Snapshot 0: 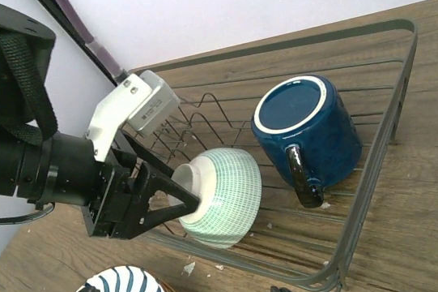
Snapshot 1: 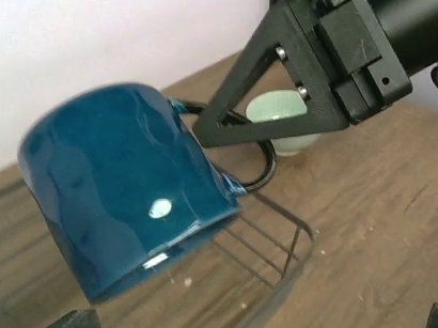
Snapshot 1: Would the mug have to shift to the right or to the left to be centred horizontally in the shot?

Right.

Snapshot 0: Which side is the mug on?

Right.

